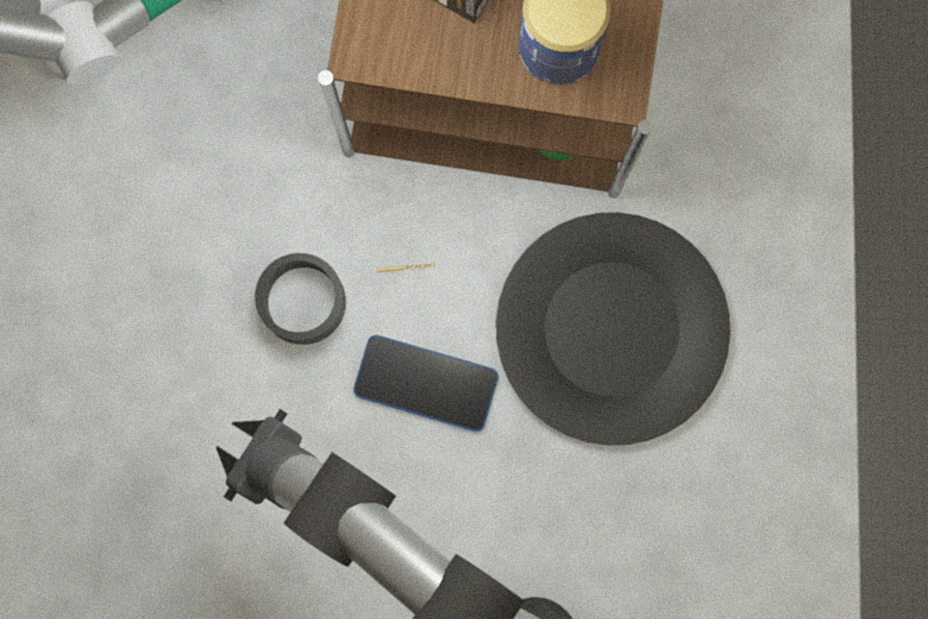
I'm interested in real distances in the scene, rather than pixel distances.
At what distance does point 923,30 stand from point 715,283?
3.910 feet

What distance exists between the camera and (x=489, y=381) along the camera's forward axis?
5.385ft

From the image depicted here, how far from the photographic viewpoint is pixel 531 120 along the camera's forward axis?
153.5cm

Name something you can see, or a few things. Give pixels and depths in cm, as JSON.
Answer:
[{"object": "plate", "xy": [613, 329], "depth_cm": 165.3}, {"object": "can", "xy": [562, 38], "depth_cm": 128.5}]

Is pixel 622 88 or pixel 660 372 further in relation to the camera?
pixel 660 372

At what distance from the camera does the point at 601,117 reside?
1.389m

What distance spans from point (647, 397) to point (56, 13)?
28.39 inches

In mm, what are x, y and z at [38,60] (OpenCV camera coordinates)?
(-472, -276, 1696)

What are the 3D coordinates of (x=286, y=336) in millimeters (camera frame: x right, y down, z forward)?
(-186, 28, 1608)

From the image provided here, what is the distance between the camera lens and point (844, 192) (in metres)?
1.677

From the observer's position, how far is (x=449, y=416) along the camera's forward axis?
5.369 feet

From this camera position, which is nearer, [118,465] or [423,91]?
[423,91]

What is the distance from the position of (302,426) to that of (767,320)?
1.691ft

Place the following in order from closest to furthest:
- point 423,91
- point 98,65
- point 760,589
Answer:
point 423,91 → point 98,65 → point 760,589

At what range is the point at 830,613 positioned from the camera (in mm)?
1618

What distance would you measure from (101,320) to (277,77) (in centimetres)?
32.9

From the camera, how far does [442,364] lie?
1.644 metres

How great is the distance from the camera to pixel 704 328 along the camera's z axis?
1.646 metres
